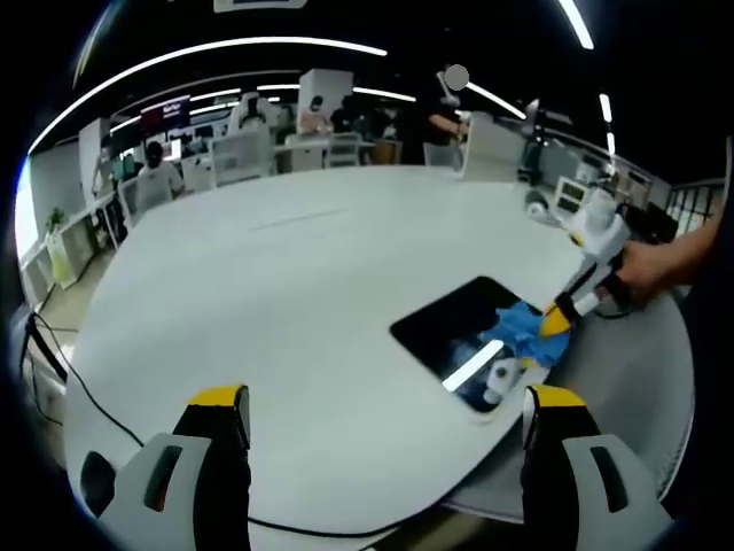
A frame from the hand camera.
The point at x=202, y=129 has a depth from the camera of 194.5 centimeters.
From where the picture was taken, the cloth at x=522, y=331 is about 27.1 centimeters away.
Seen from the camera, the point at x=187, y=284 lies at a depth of 33.8 centimeters.
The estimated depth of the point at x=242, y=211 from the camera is 62.9 centimeters.
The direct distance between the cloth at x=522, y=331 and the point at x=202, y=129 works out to 344.7 centimeters.
